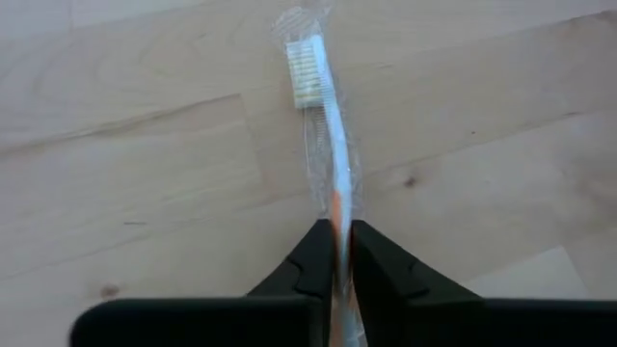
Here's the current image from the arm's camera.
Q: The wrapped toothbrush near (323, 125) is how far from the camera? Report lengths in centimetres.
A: It's roughly 10.4 cm from the lens.
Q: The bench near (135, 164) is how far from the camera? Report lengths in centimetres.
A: It's roughly 10.0 cm from the lens.
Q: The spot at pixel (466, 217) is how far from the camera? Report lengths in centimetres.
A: It's roughly 10.4 cm from the lens.
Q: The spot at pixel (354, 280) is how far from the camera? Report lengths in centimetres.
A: It's roughly 9.5 cm from the lens.
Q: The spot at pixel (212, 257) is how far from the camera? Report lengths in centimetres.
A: It's roughly 9.3 cm from the lens.
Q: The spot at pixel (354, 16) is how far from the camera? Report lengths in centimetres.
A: It's roughly 11.8 cm from the lens.
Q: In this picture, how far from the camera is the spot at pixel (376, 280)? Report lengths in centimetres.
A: About 7.4 cm.
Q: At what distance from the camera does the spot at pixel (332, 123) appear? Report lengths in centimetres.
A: The camera is 10.4 cm from the spot at pixel (332, 123).
